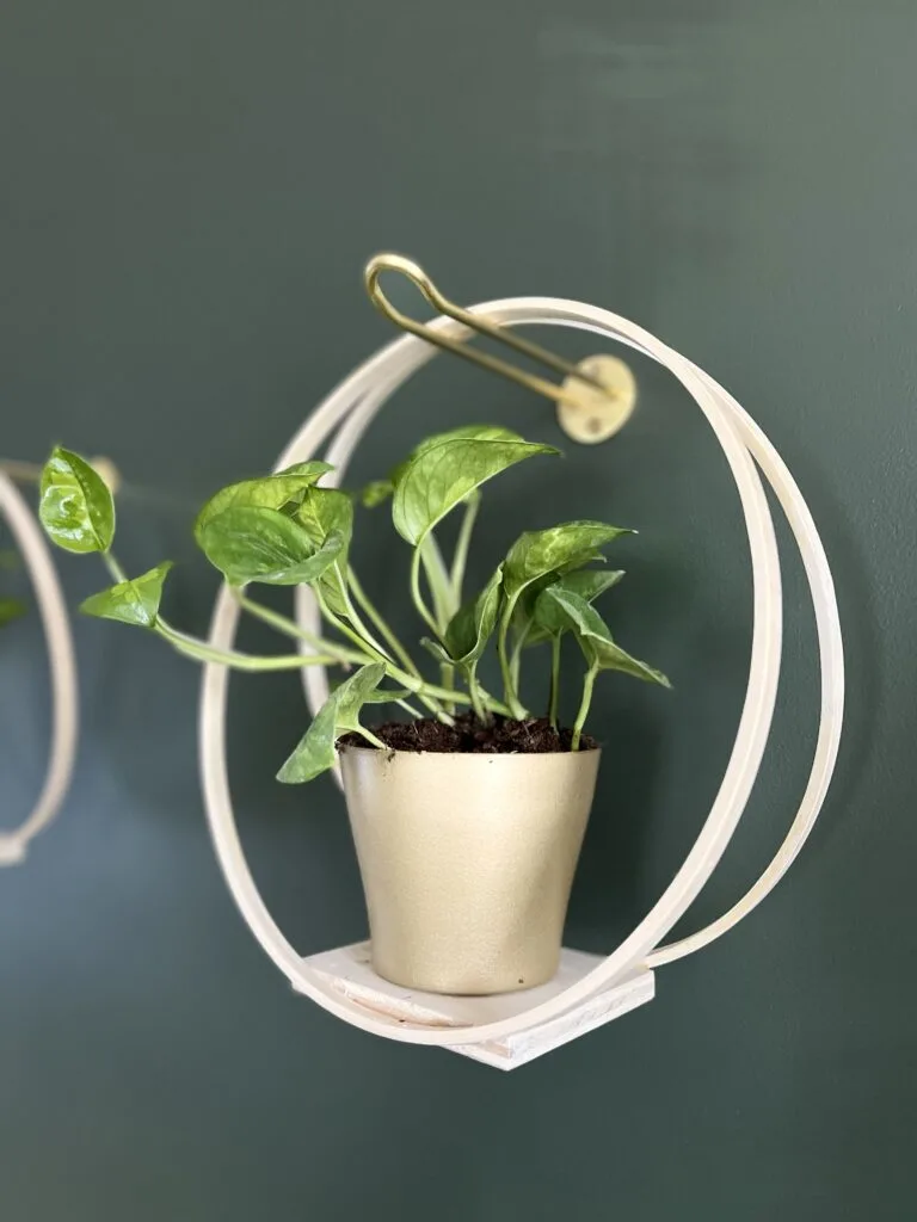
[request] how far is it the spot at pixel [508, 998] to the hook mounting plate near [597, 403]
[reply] 270 millimetres
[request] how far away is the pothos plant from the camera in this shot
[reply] 596 millimetres
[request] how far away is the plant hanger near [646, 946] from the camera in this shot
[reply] 529 millimetres
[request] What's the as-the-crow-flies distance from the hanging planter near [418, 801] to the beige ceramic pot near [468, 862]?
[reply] 30 millimetres
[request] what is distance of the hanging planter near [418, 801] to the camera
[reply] 571 millimetres
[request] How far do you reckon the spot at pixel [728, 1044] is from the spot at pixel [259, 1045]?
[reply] 273 millimetres
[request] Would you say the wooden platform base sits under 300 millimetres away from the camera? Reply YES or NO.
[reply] NO
